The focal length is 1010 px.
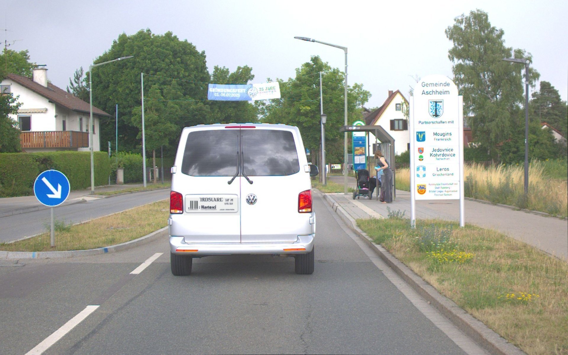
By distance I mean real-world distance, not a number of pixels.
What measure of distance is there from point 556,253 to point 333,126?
50.2 meters

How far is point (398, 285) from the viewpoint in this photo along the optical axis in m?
12.1

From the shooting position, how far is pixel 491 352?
26.1ft

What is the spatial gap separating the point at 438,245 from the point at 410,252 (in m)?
0.53

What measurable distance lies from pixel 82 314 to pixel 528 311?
13.9ft

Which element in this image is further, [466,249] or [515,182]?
[515,182]

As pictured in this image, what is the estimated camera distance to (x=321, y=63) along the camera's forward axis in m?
66.5

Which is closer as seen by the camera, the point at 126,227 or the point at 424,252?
the point at 424,252

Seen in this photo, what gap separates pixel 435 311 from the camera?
10.1 meters

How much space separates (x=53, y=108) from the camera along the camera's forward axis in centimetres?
7534

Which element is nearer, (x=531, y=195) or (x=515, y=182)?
(x=531, y=195)

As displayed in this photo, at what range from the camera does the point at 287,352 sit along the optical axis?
802cm

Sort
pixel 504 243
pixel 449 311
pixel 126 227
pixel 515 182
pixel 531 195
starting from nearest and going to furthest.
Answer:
pixel 449 311, pixel 504 243, pixel 126 227, pixel 531 195, pixel 515 182

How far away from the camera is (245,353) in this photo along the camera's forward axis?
7928mm

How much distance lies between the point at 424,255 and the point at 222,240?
3.49 m

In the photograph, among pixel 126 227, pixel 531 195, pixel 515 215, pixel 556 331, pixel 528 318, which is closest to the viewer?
pixel 556 331

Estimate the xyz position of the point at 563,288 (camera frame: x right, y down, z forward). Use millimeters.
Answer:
(2950, 1192, 10630)

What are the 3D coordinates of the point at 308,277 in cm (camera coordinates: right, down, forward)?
(32, 126, 1243)

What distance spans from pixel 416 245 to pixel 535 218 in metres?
9.36

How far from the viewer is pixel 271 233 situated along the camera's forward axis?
12.1m

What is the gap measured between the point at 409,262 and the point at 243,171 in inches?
115

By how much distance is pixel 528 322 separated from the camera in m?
8.51

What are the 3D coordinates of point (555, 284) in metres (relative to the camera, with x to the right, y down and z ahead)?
(2.97, 1.20, 11.02)
